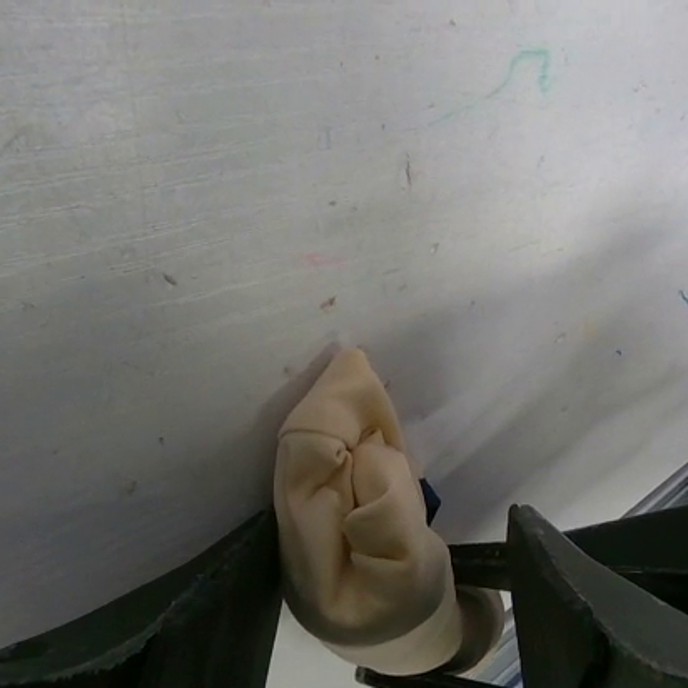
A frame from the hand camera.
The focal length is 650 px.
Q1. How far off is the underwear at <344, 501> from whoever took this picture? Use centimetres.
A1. 13 cm

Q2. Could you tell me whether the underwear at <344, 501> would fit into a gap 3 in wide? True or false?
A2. True

